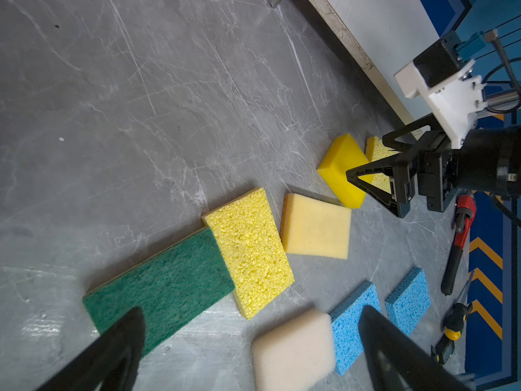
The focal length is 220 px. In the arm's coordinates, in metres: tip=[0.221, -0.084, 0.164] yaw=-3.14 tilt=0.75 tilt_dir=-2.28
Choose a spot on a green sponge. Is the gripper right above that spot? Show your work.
Green sponge: pixel (156, 283)
Going straight down, the gripper lands at: (182, 261)
Error right in the image ≈ -0.021 m
Error up in the image ≈ -0.016 m
Image right, in the arm's axes = (cos(yaw), sin(yaw)) = (cos(-3.14), sin(-3.14)) = (-1.000, -0.002)
Image up, in the arm's axes = (-sin(yaw), cos(yaw)) = (0.002, -1.000)
Move = error right × image right + error up × image up = -0.021 × (-1.000, -0.002) + (-0.016) × (0.002, -1.000) = (0.021, 0.016) m
New position = tip + move = (0.221, -0.084) + (0.021, 0.016) = (0.242, -0.068) m
Distance to move = √(0.021² + 0.016²) = 0.026 m
Lined up (within 0.02 m)? 0.026 ≥ 0.02, so no
